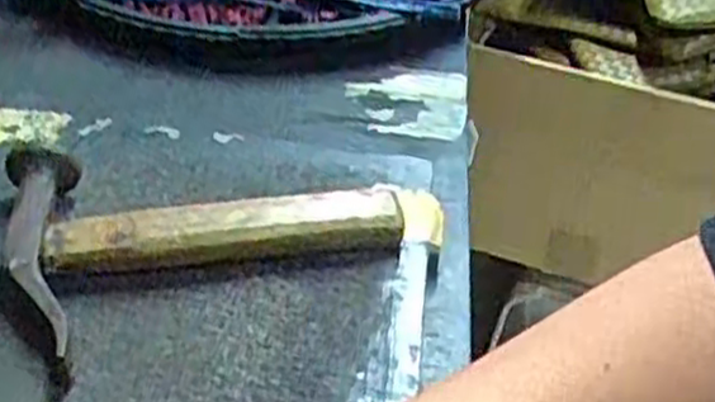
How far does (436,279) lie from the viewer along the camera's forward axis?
51.8 cm

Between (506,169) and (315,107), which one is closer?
(315,107)

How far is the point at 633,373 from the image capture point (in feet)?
0.935

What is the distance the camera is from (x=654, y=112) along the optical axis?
2.703ft

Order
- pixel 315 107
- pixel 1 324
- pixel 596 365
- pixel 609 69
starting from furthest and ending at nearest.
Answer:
pixel 609 69
pixel 315 107
pixel 1 324
pixel 596 365

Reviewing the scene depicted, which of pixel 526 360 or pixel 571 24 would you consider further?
pixel 571 24

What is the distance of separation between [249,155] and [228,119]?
3.8 centimetres

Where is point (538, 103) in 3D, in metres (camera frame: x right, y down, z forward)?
(0.161, -0.087, 0.855)

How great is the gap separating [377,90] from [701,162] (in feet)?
1.174

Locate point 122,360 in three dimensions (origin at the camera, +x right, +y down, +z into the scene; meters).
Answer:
(-0.111, 0.075, 0.445)

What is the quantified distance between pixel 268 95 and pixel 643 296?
37.4 cm

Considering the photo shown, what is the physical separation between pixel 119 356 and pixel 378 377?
0.122 metres

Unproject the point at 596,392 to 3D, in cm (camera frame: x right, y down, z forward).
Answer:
(7.0, 5.6, 28.3)

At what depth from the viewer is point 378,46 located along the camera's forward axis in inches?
25.88

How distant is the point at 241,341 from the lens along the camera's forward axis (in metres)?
0.459

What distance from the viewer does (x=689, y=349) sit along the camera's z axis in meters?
0.285

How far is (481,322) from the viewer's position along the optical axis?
3.453 feet

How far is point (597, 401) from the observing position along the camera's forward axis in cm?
28.1

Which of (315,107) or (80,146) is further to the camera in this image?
(315,107)

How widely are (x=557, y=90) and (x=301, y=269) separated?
429 mm

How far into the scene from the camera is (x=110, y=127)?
0.562 metres

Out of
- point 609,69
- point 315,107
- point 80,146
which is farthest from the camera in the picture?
point 609,69

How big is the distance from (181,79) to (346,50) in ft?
0.375
